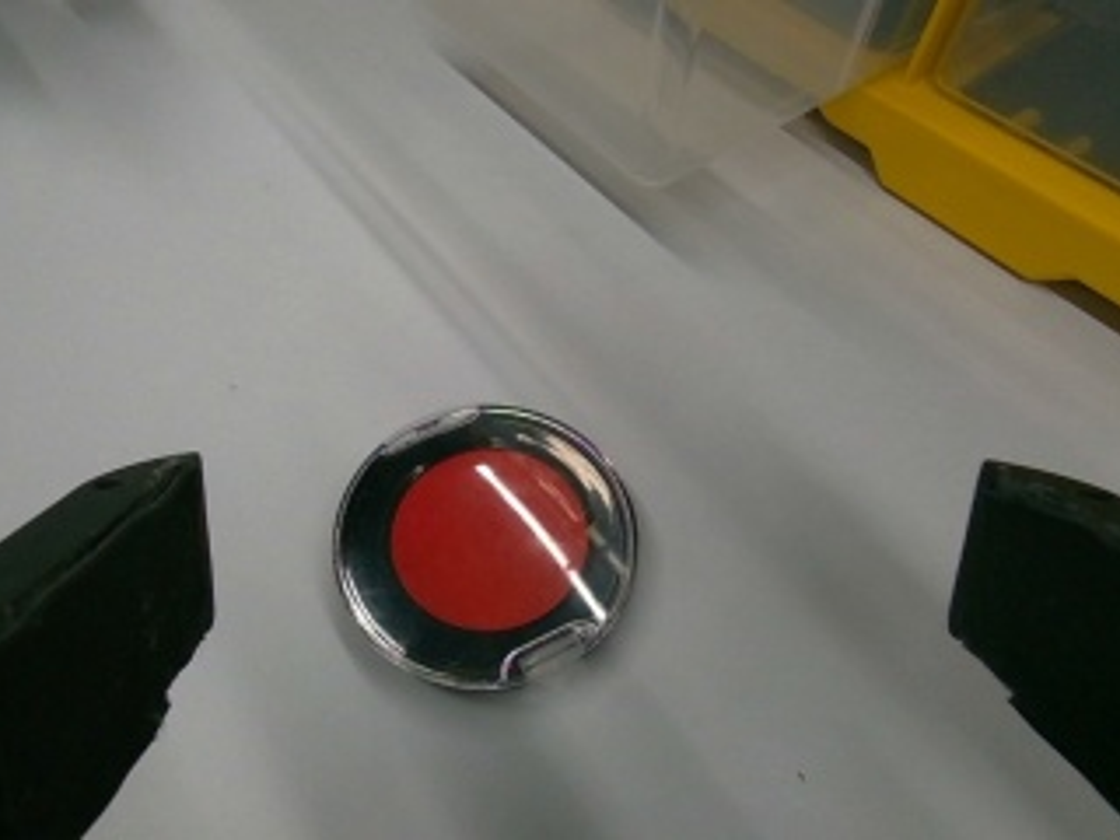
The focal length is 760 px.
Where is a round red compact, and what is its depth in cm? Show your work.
Position in the image: (484, 533)
Edge pixels: (337, 547), (635, 547)
Size in pixels = 635 - 337 = 298 px
Physical size ≈ 6.1 cm
Distance = focal length × physical size / size in pixels = 760 × 6.1 / 298 = 15.6 cm
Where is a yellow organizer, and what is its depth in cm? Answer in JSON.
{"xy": [1037, 208], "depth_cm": 18.9}
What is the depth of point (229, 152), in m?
0.235
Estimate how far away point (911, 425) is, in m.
0.178
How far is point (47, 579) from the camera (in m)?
0.062
